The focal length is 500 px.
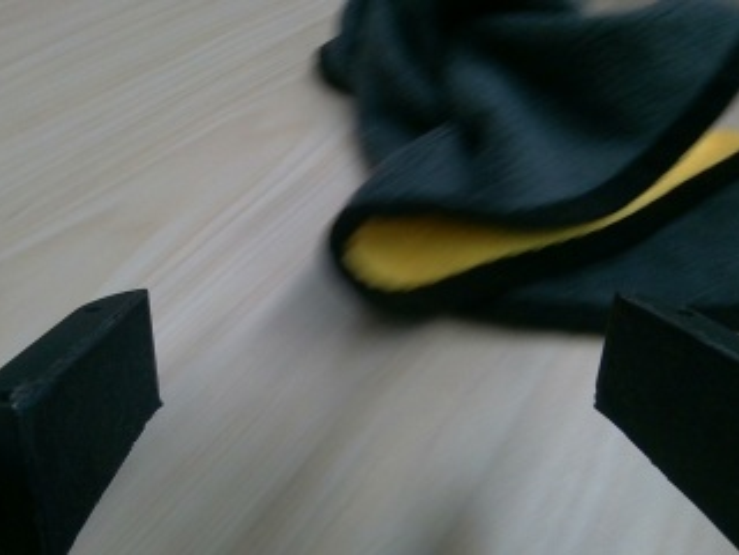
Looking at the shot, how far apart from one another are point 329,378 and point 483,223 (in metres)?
0.074

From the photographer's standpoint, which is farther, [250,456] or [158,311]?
[158,311]

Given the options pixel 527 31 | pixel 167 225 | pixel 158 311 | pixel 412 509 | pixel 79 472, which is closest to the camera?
pixel 79 472

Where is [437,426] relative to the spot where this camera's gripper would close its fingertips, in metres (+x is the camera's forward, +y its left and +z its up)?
(0.029, -0.018, -0.034)

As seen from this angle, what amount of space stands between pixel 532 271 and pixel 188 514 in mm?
126

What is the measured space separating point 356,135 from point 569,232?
0.095m

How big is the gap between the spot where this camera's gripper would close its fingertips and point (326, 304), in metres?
0.051

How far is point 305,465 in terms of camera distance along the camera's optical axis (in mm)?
132

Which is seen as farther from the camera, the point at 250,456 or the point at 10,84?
the point at 10,84

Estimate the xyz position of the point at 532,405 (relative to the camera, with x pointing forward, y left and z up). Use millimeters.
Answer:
(150, -47, -37)

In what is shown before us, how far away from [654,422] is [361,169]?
145 mm

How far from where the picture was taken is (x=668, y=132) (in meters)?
0.172

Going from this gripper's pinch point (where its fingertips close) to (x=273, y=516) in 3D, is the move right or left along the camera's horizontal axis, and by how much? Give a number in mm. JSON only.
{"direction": "left", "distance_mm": 25}

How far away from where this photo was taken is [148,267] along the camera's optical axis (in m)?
0.163

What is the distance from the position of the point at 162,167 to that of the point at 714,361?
0.183 metres

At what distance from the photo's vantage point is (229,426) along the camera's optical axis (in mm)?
135

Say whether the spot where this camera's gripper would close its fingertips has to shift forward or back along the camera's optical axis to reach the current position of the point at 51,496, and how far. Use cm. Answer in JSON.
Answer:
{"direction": "back", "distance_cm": 5.4}

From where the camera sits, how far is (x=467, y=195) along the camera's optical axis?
17.5cm

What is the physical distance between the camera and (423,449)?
0.138 meters

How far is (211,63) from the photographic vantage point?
9.26 inches

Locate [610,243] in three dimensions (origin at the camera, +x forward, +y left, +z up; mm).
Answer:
(183, -85, 12)

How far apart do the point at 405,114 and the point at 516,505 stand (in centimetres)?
15.1

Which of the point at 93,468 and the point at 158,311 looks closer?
the point at 93,468

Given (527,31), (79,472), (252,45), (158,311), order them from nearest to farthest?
(79,472), (158,311), (527,31), (252,45)

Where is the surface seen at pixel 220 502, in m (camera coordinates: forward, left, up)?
(0.124, 0.038, -0.057)

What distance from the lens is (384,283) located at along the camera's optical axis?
15.5 cm

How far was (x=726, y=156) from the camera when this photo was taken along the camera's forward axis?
206 mm
